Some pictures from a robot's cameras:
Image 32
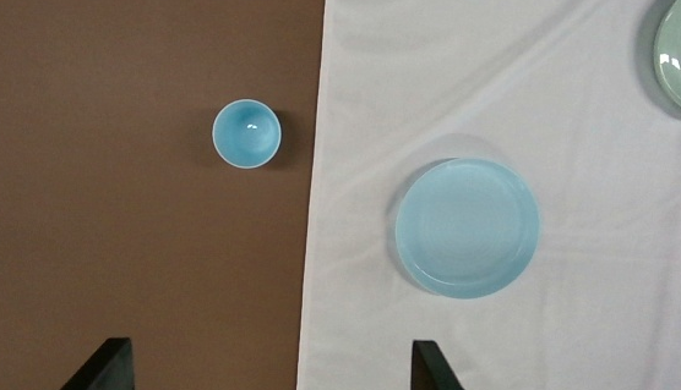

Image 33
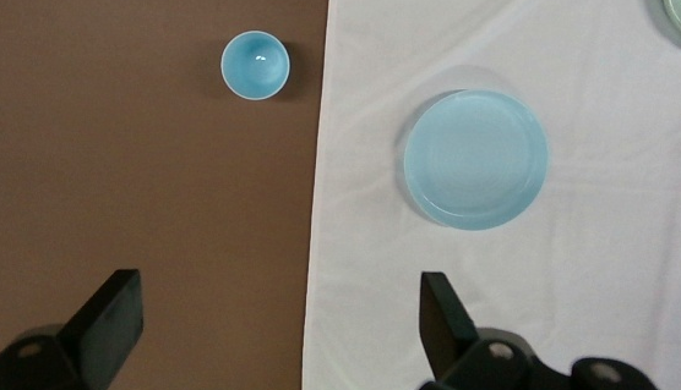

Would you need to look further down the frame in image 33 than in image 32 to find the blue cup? No
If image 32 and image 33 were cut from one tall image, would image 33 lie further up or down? Down
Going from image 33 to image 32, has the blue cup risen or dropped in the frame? Dropped
